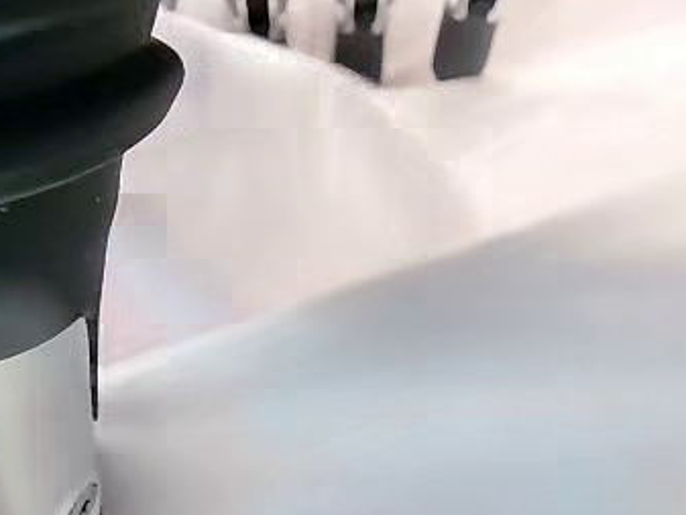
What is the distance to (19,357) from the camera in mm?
109

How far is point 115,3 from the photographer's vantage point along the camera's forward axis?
0.074 meters

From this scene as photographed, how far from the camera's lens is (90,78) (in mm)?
85

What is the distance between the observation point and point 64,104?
0.274 feet

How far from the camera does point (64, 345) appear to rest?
113 millimetres

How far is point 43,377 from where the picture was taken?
11.5cm
